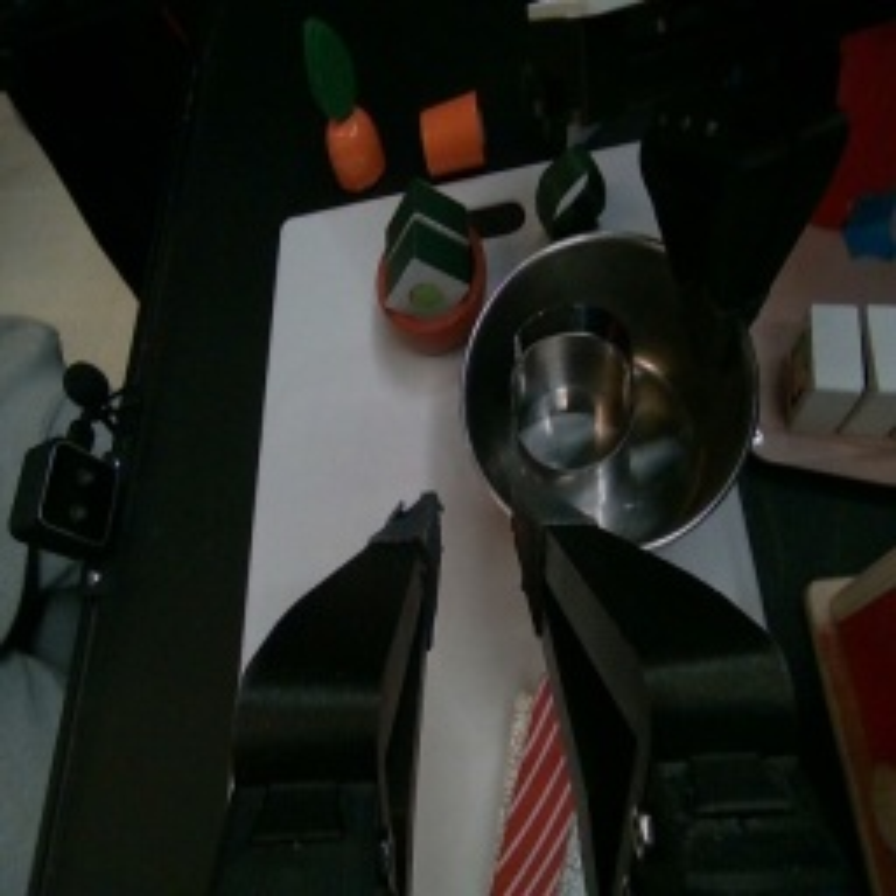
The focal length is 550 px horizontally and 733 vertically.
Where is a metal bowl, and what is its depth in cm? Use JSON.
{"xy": [687, 439], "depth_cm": 28.3}
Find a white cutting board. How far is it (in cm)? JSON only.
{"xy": [358, 425], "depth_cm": 35.7}
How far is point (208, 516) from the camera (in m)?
0.361
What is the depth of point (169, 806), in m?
0.304
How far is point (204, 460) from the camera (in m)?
0.376
